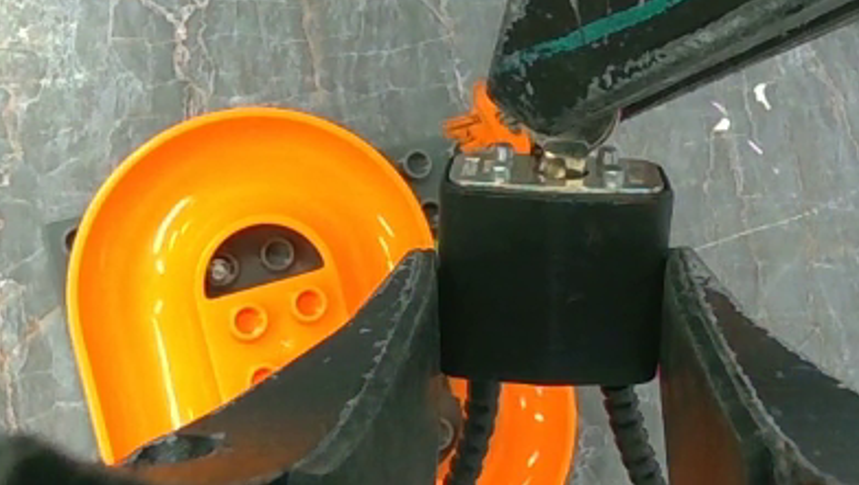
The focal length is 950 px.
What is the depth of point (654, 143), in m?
0.353
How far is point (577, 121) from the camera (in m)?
0.129
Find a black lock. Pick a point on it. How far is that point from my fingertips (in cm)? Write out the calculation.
Where the fingertips would meet: pixel (555, 266), depth ≈ 15.0 cm
Black lock: pixel (553, 227), depth ≈ 13.3 cm
Forward = object depth - fingertip depth = 13.3 - 15.0 = -1.7 cm
Right of the fingertips ≈ 0.0 cm
Down from the fingertips ≈ -0.7 cm
Total distance = sqrt(forward^2 + right^2 + down^2) = sqrt((-1.7)^2 + 0.0^2 + (-0.7)^2) = 1.8 cm
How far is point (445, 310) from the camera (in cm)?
13.6
